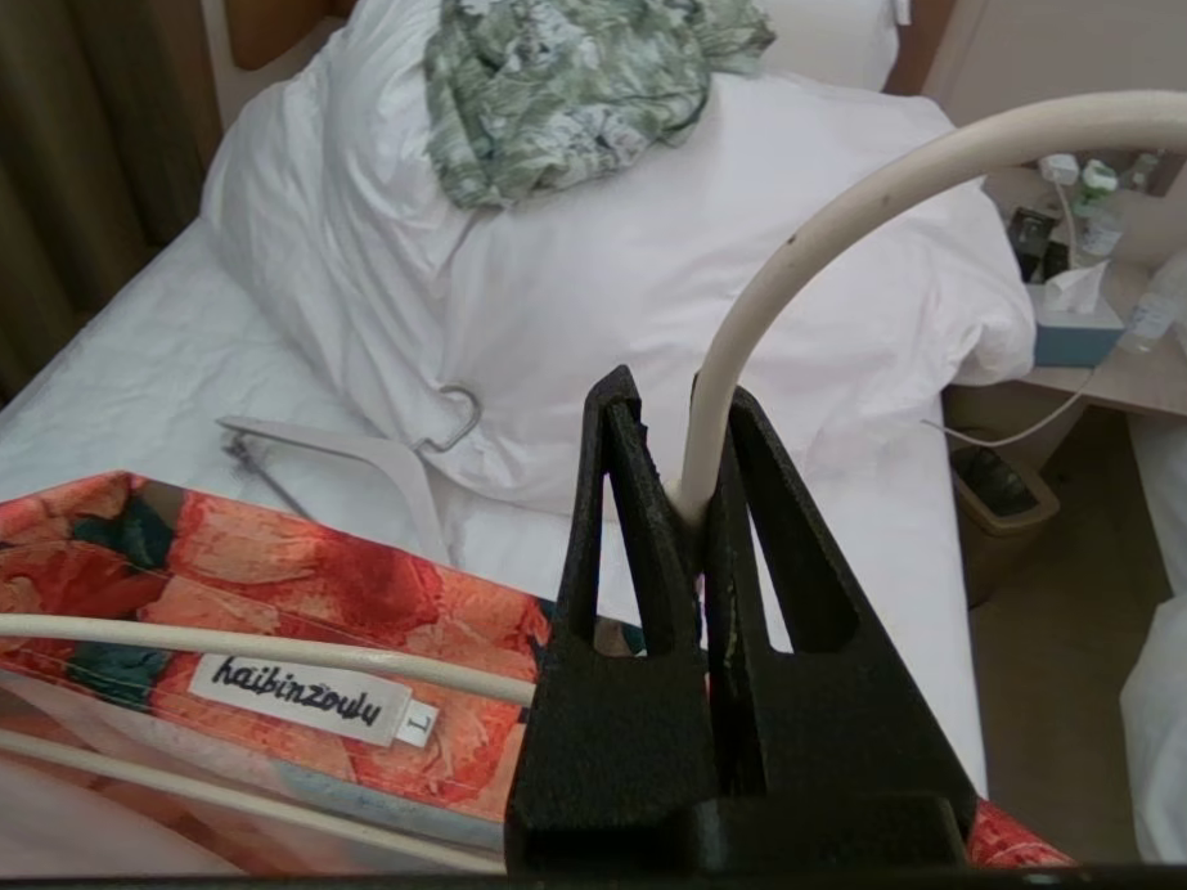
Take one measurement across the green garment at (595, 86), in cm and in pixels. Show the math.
Real size ≈ 31.0 cm
Opposite edges: (427, 86), (709, 86)
Size in pixels = 709 − 427 = 282 px
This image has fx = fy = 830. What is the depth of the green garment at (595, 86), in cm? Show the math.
Depth = focal length × real size ÷ size in pixels = 830 × 31.0 ÷ 282 = 91.2 cm
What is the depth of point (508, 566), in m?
0.94
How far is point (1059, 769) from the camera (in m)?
1.45
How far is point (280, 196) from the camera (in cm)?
107.2
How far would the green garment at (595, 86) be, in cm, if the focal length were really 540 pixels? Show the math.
Depth = focal length × real size ÷ size in pixels = 540 × 31.0 ÷ 282 = 59.4 cm
